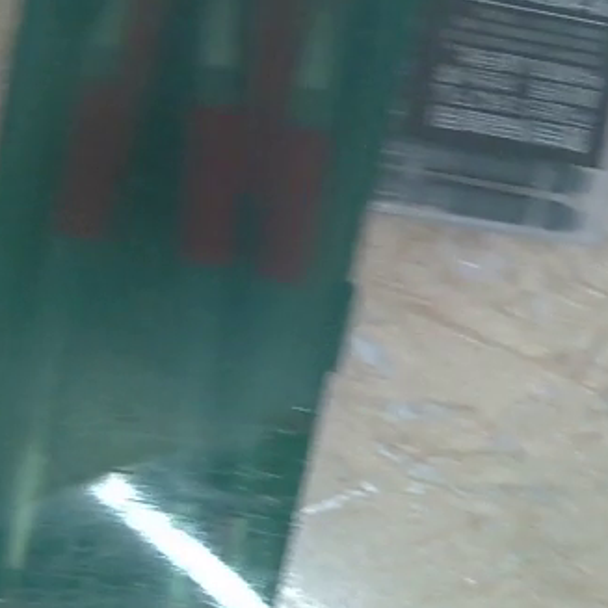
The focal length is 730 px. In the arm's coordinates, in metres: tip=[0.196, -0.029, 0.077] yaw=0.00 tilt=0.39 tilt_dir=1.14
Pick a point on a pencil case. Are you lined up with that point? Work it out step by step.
Pencil case: at (194, 227)
Spot straight below the gripper: (215, 370)
Error right in the image ≈ -0.003 m
Error up in the image ≈ 0.027 m
Image right, in the arm's axes = (cos(yaw), sin(yaw)) = (cos(0.00), sin(0.00)) = (1.000, 0.000)
Image up, in the arm's axes = (-sin(yaw), cos(yaw)) = (0.000, 1.000)
Move = error right × image right + error up × image up = -0.003 × (1.000, 0.000) + 0.027 × (0.000, 1.000) = (-0.003, 0.027) m
Goal = tip + move = (0.196, -0.029) + (-0.003, 0.027) = (0.193, -0.002) m
Length of the move = √((-0.003)² + 0.027²) = 0.027 m
Lined up (within 0.02 m)? 0.027 ≥ 0.02, so no
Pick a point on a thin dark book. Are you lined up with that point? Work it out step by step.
Thin dark book: at (528, 79)
Spot straight below the gripper: (215, 370)
Error right in the image ≈ 0.073 m
Error up in the image ≈ 0.055 m
Image right, in the arm's axes = (cos(yaw), sin(yaw)) = (cos(0.00), sin(0.00)) = (1.000, 0.000)
Image up, in the arm's axes = (-sin(yaw), cos(yaw)) = (0.000, 1.000)
Move = error right × image right + error up × image up = 0.073 × (1.000, 0.000) + 0.055 × (0.000, 1.000) = (0.073, 0.055) m
Goal = tip + move = (0.196, -0.029) + (0.073, 0.055) = (0.269, 0.026) m
Length of the move = √(0.073² + 0.055²) = 0.091 m
Lined up (within 0.02 m)? 0.091 ≥ 0.02, so no
